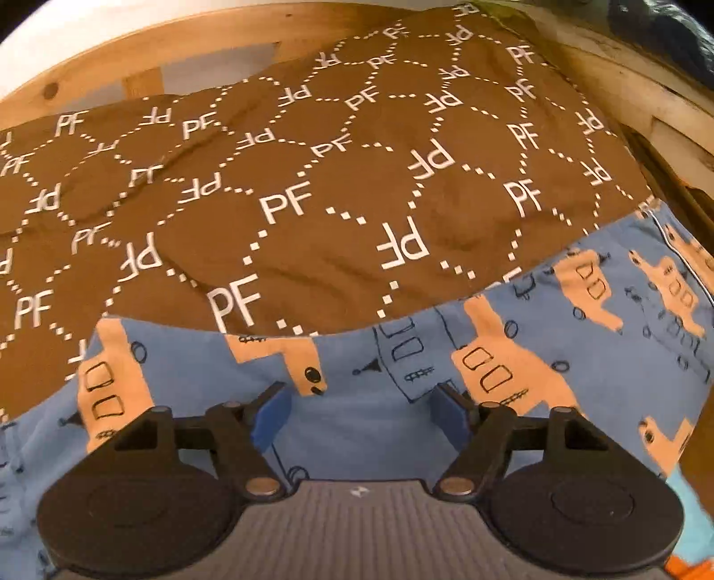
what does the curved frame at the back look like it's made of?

wood

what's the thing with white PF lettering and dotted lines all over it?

a brown cloth

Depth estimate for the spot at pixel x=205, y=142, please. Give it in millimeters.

244 mm

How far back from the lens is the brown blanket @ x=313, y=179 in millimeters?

207 mm

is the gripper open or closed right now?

The gripper is open.

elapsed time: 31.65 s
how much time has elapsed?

31.65 s

